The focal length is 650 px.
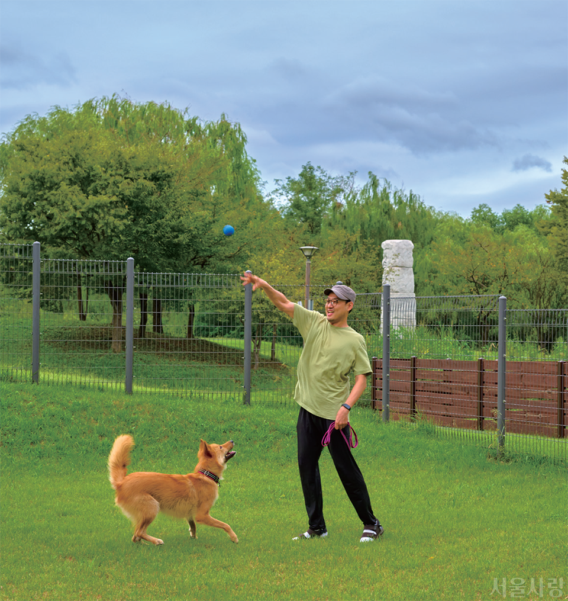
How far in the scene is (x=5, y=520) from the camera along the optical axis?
6262 millimetres

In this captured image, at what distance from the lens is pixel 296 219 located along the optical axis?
1634 inches

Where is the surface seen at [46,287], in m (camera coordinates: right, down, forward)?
(-4.22, -0.23, 11.52)

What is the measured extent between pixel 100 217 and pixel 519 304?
17513mm

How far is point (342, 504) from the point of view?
283 inches

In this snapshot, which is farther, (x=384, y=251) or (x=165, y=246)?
(x=384, y=251)

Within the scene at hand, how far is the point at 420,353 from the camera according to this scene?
11492 millimetres

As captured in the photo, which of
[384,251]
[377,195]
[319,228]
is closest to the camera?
[384,251]

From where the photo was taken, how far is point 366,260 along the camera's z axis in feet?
98.4

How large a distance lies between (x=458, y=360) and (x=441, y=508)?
12.9 ft

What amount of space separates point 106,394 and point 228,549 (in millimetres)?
6089

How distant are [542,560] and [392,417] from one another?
6.19 m

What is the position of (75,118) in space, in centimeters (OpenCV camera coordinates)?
(-899, -786, 2797)

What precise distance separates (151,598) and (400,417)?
7489 mm

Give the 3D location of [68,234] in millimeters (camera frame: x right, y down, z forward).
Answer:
(-7257, -2230, 21828)

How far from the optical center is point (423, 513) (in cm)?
672

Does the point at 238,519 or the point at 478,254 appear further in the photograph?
the point at 478,254

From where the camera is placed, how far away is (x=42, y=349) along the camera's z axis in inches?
446

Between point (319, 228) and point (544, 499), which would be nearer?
point (544, 499)

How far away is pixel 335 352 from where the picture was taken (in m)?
5.51

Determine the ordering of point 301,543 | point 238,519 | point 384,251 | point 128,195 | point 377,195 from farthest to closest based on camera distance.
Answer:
point 377,195 > point 384,251 > point 128,195 > point 238,519 > point 301,543

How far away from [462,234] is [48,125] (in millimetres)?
28896

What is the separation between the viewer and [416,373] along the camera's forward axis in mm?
11188
